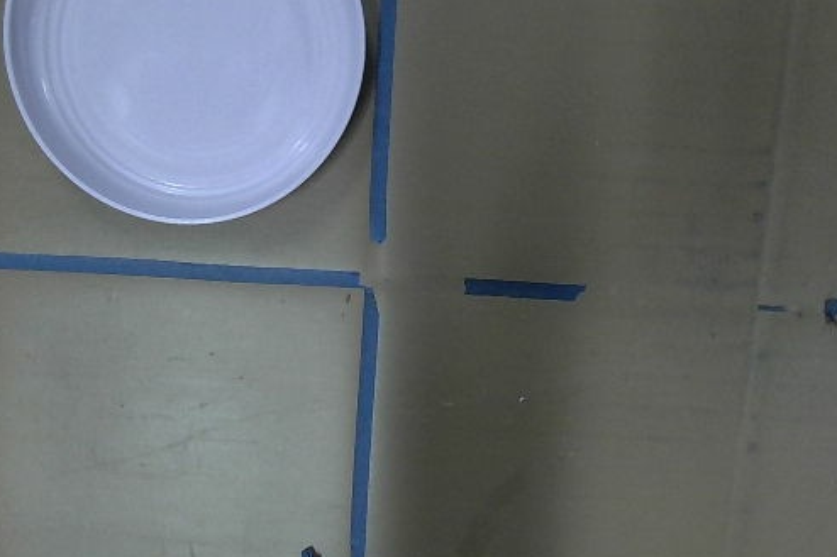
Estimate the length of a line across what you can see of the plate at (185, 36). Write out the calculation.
Actual size ≈ 19.8 cm
Opposite edges: (5, 62), (363, 62)
Size in pixels = 363 − 5 = 358 px
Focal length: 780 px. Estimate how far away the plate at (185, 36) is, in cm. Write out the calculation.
Depth = focal length × actual size ÷ size in pixels = 780 × 19.8 ÷ 358 = 43.1 cm
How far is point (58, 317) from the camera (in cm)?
47.7
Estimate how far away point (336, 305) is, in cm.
47.9
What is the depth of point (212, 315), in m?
0.48
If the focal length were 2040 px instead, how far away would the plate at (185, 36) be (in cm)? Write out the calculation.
Depth = focal length × actual size ÷ size in pixels = 2040 × 19.8 ÷ 358 = 112.8 cm
